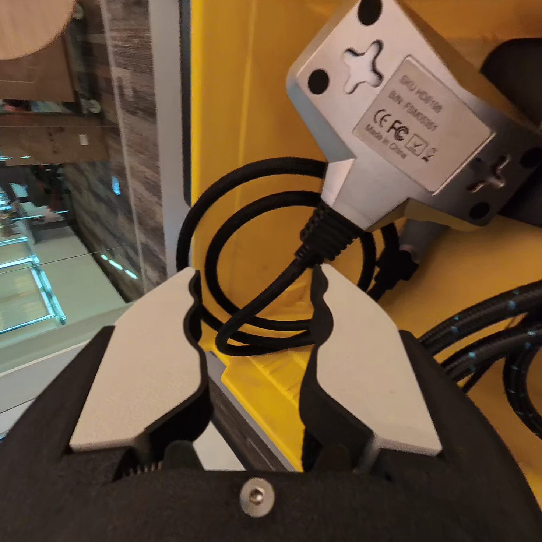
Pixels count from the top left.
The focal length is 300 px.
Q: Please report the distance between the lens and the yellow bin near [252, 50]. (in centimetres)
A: 13.6 cm
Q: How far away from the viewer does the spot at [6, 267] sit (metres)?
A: 4.190 m
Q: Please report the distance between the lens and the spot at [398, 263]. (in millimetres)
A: 167 mm
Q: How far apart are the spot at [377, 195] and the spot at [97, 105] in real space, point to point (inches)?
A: 120.6 in
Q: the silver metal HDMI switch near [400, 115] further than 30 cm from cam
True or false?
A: false
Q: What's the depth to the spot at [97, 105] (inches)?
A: 97.4 in
